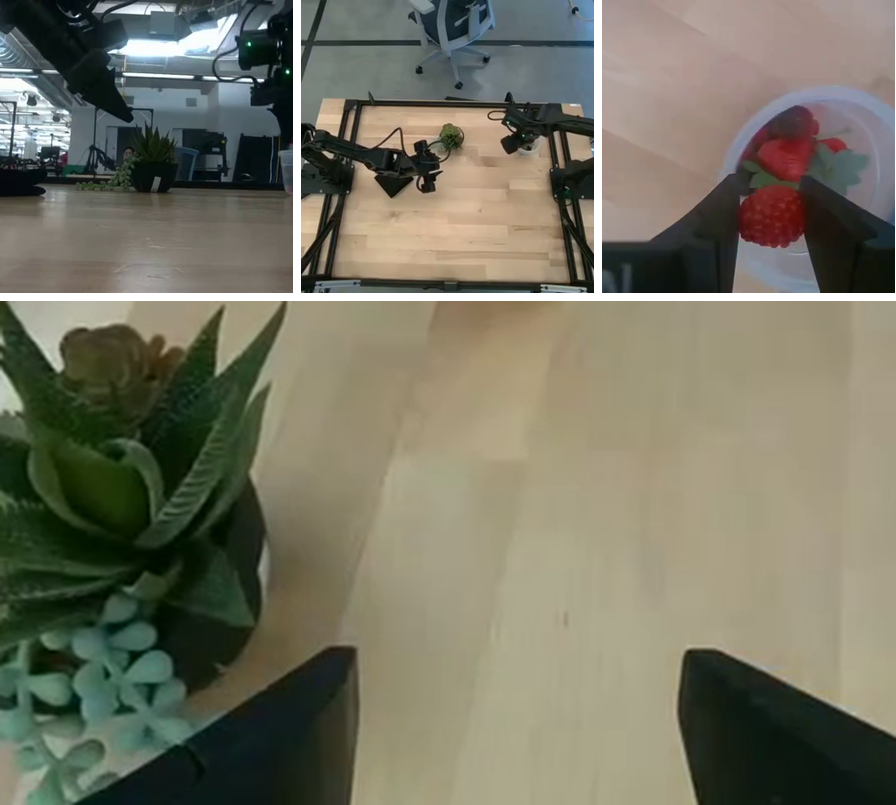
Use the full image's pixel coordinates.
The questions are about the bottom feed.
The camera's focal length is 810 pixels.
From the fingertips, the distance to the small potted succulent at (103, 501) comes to 10.9 centimetres.
